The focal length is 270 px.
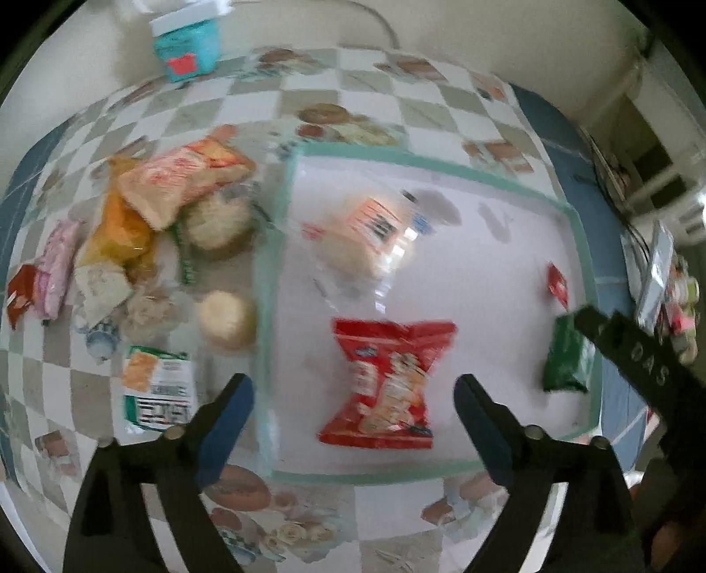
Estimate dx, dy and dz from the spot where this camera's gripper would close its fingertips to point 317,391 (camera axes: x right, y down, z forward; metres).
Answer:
(-0.023, 0.024, 0.042)

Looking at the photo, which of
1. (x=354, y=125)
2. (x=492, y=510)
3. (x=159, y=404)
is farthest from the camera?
(x=354, y=125)

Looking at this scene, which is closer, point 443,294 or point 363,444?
point 363,444

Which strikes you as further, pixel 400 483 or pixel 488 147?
pixel 488 147

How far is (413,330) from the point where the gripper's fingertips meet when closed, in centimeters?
4.6

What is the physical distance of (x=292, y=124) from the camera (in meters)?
0.22

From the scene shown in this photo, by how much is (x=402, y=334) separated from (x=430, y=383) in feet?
0.19

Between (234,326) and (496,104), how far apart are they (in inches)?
17.06

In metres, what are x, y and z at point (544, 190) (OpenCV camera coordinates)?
(0.232, -0.135, 0.246)

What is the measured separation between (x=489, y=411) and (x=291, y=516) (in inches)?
6.62

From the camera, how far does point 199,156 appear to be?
6.27 inches

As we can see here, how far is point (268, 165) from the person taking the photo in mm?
207

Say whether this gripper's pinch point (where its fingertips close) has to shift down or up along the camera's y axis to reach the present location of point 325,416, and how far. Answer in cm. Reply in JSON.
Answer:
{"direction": "down", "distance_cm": 4.1}

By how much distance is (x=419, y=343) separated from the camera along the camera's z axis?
0.15 m

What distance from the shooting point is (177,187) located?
144 millimetres

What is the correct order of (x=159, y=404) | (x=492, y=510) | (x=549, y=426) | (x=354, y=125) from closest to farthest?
(x=159, y=404) < (x=492, y=510) < (x=549, y=426) < (x=354, y=125)

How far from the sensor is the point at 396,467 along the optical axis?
16.7 centimetres

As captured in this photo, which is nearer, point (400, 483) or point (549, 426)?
point (400, 483)

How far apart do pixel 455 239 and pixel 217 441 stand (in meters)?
0.21

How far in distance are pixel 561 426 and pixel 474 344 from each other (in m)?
0.14

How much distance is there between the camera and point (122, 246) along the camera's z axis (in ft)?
0.47

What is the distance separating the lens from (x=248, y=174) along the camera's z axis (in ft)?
0.66

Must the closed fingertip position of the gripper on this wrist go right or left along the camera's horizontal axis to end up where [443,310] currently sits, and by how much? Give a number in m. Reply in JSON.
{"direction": "right", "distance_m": 0.068}

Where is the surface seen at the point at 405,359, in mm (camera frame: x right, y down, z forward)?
(30, 31, 146)

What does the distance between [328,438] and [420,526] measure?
111mm

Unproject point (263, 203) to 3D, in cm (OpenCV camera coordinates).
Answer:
(-7.1, -8.0, 19.9)

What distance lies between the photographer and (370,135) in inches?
8.91
